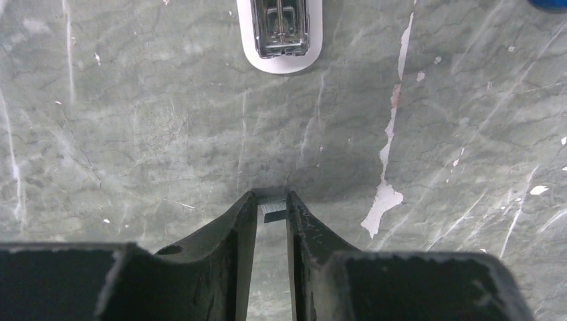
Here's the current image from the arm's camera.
The surface at [158, 168] is how far from the camera? I need it in mm. Roughly is fine.
=> I'd estimate 143 millimetres.
How much distance lies between the surface at [387, 222] and the surface at [276, 85], point to point? I need it in mm. Roughly is fine.
=> Straight line: 98 millimetres.
depth from camera for the surface at [513, 274]
I need it in mm. Roughly is fine.
=> 184 millimetres.
What's the depth to the surface at [387, 222]? I need it in mm. Roughly is fine.
=> 161 millimetres from the camera.
Any idea how far the surface at [229, 41] is from the surface at [170, 120]? I need it in mm. Roughly is fine.
=> Around 44 millimetres.
Which sits in front relative to the camera, the surface at [170, 120] or the surface at [176, 196]?
=> That's the surface at [170, 120].
Can you tell if the surface at [276, 85] is more than 200 millimetres away from the camera? Answer yes or no.
=> no
